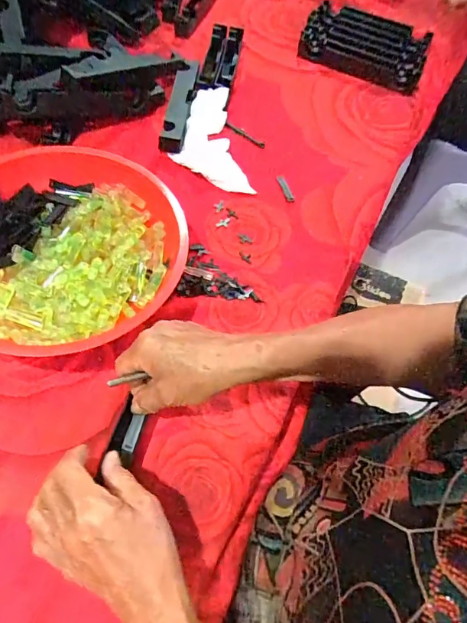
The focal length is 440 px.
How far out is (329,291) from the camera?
52.2cm

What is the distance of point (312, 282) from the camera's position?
1.710 ft

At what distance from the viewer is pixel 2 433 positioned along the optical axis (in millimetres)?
375

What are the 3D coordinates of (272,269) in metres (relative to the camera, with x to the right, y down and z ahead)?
(0.044, -0.049, 0.522)

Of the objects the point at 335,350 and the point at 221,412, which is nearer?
the point at 335,350

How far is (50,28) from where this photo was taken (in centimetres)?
65.8

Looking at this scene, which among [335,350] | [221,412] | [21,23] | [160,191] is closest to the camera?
[335,350]

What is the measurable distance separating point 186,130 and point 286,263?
0.791 feet

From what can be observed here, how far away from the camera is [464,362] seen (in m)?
0.356

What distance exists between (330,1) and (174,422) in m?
0.837

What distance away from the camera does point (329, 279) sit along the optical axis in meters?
0.529

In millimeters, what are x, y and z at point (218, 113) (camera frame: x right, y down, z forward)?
(-23, -281, 627)

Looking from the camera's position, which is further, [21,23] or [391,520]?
[21,23]

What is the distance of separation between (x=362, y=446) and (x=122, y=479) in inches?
7.53

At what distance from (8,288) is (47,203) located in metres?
0.110

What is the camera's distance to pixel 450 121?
3.067ft

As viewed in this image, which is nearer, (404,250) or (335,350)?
(335,350)

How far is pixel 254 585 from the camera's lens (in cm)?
37.0

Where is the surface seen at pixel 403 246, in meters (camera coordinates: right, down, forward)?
(0.448, -0.174, 1.223)

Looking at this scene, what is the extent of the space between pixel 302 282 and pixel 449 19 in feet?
1.872

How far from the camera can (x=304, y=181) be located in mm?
604

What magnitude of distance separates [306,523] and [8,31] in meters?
0.726

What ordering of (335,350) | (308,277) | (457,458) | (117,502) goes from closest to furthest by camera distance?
(457,458) → (117,502) → (335,350) → (308,277)
